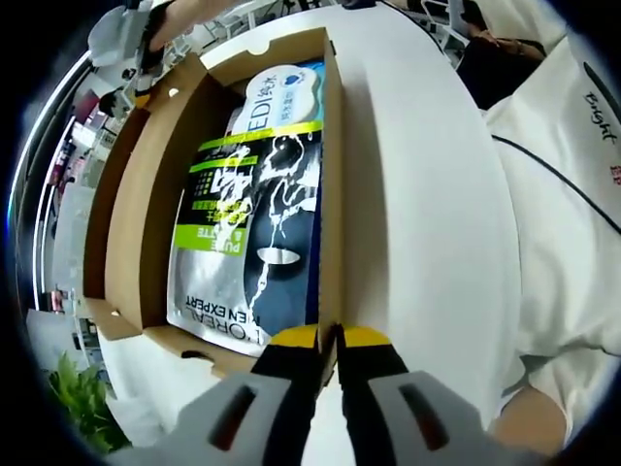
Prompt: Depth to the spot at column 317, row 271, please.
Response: ~11.3 cm

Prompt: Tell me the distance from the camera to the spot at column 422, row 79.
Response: ~18.4 cm

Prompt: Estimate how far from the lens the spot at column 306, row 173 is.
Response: ~12.4 cm

